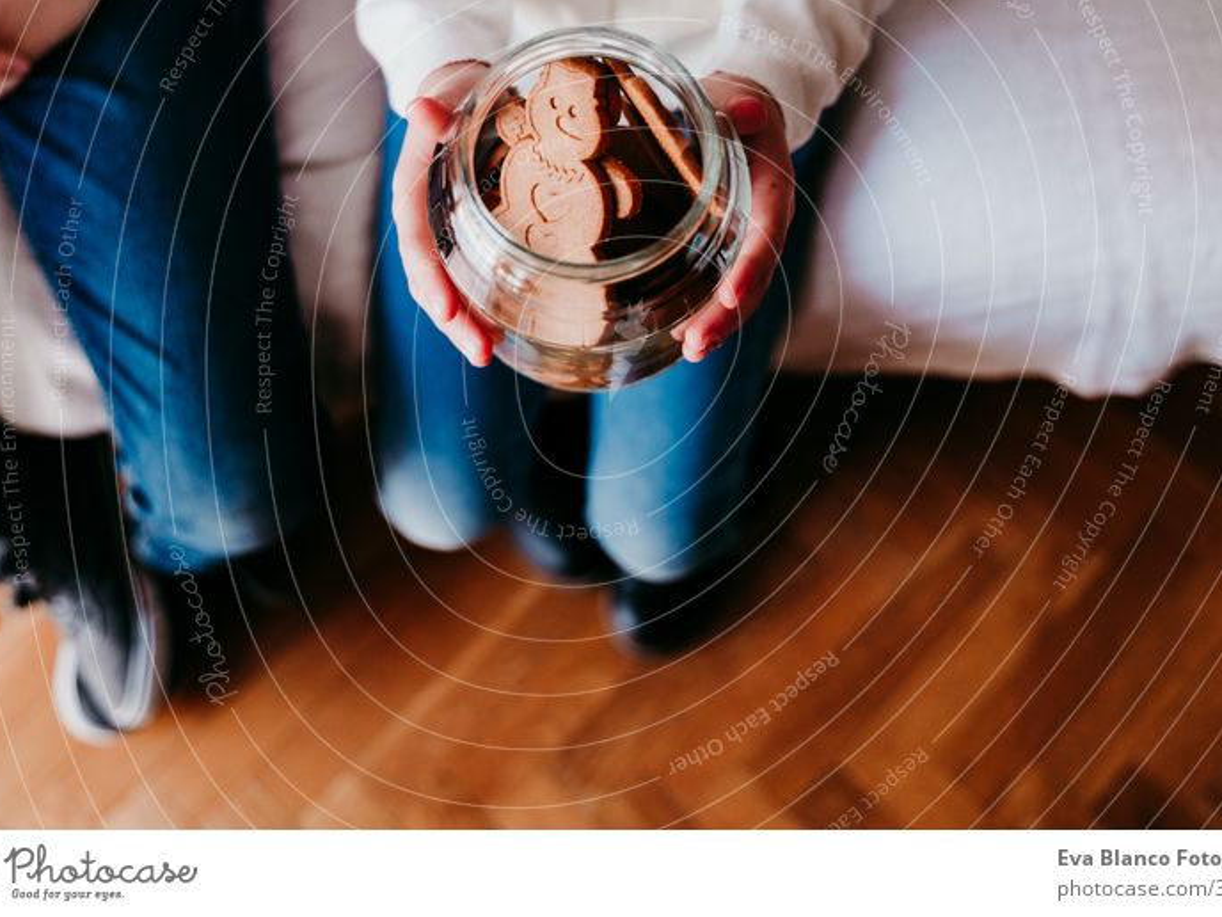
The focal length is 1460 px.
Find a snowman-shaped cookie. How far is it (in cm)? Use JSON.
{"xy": [563, 164], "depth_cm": 64.0}
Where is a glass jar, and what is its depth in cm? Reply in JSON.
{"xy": [629, 265], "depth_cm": 65.3}
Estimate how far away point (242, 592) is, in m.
0.731
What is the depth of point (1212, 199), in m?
0.759
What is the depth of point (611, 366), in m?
0.722
